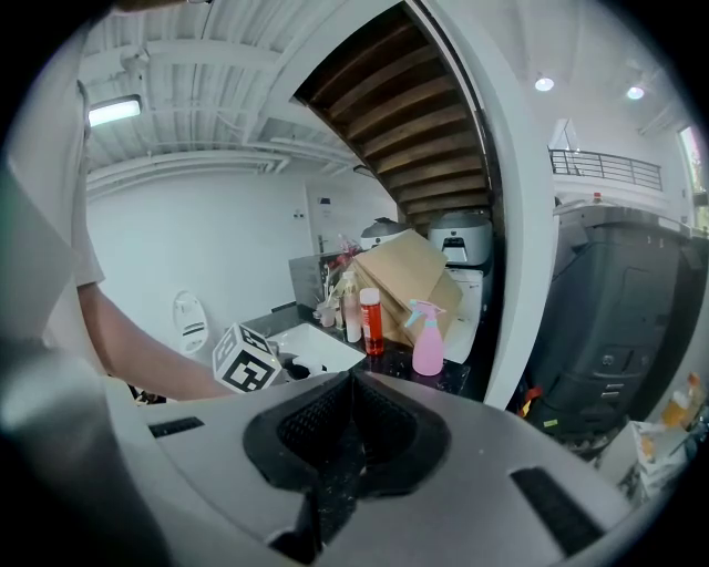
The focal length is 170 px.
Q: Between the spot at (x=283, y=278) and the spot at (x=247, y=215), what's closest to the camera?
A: Looks like the spot at (x=247, y=215).
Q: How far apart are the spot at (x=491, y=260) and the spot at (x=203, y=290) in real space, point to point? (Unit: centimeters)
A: Close to 320cm.
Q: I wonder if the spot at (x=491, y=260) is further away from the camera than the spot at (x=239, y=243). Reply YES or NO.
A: NO
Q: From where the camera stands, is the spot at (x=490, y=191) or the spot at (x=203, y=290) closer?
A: The spot at (x=490, y=191) is the nearer one.
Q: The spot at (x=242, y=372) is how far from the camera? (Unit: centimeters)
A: Depth: 17cm.
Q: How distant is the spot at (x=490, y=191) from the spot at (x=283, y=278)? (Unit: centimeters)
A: Roughly 311cm in a straight line.
